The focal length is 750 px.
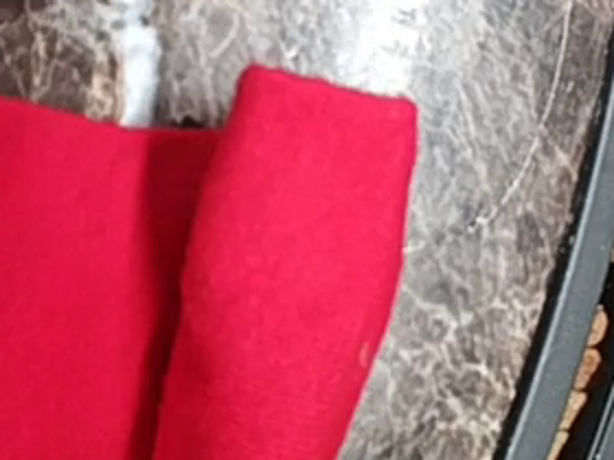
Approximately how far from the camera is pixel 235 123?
7.9cm

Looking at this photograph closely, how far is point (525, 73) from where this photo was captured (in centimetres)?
11.4

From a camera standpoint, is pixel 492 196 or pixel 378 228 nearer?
pixel 378 228

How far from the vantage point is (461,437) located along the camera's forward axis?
4.51 inches

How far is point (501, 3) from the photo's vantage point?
11.3 centimetres

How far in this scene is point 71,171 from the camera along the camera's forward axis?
0.091 m

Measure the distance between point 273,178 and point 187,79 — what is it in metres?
0.029

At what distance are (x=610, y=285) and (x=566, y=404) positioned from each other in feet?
0.077

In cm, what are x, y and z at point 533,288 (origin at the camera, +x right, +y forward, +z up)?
(3.6, 11.7, -1.0)

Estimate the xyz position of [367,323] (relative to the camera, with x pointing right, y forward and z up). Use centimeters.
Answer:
(0.7, 8.1, -1.0)

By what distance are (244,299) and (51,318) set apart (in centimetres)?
2.8

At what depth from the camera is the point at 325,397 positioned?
0.080 m

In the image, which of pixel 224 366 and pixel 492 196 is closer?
pixel 224 366

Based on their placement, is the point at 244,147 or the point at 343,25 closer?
the point at 244,147

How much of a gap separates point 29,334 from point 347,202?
0.043 meters

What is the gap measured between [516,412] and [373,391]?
0.026 metres

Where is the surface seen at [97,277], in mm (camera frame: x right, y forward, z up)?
(-26, 91, -6)

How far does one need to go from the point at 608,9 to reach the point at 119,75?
0.269 ft

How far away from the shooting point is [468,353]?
0.374 feet

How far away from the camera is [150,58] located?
0.099m

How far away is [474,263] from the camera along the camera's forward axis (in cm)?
11.3
